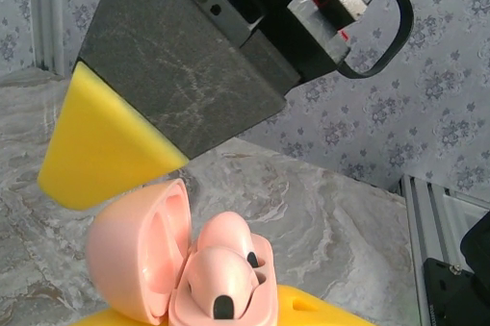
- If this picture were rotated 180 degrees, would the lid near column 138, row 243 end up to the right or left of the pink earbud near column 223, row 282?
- right
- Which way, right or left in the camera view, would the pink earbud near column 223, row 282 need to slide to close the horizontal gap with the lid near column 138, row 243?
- left
